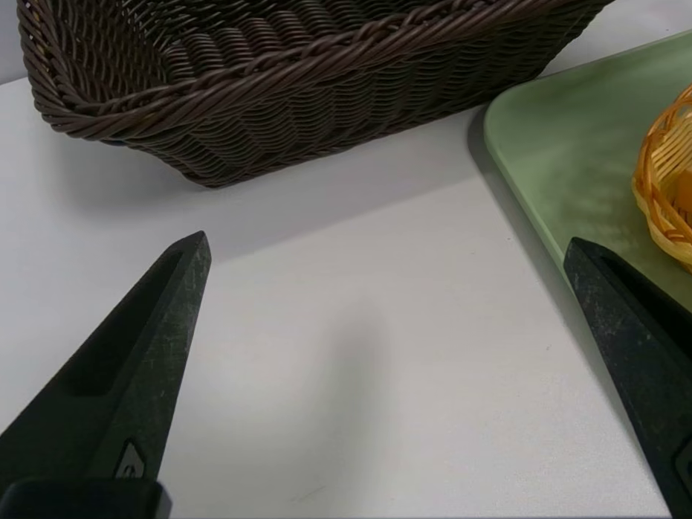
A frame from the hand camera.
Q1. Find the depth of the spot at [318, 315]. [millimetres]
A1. The camera is 249 mm from the spot at [318, 315].

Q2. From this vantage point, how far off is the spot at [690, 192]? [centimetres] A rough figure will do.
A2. Roughly 22 cm from the viewpoint.

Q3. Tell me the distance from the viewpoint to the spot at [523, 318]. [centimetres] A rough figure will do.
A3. Close to 24 cm.

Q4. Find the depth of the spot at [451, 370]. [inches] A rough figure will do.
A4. Estimated at 9 in.

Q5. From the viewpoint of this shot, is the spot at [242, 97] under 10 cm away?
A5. Nope.

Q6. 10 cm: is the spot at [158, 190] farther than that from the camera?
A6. Yep.

